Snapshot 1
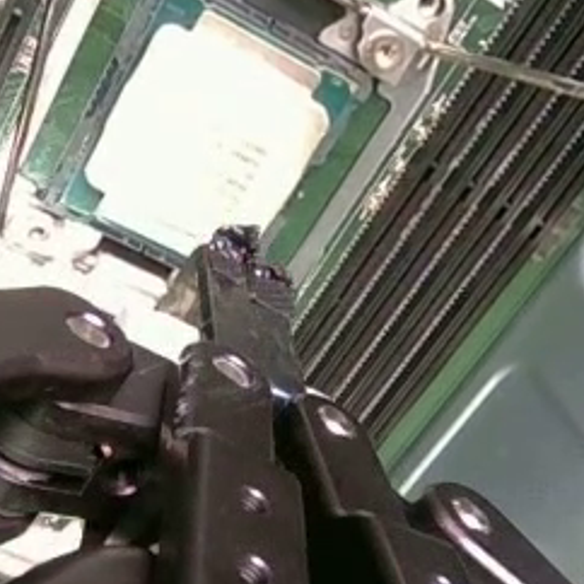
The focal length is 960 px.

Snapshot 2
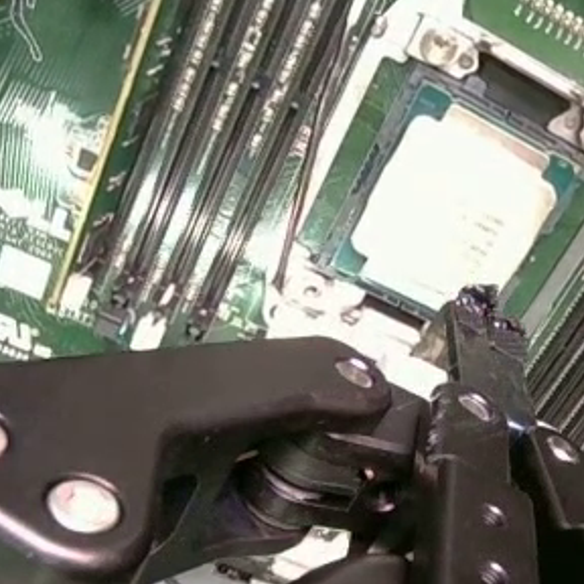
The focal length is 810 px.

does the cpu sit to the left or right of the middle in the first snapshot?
left
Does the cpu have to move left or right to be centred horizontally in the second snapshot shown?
left
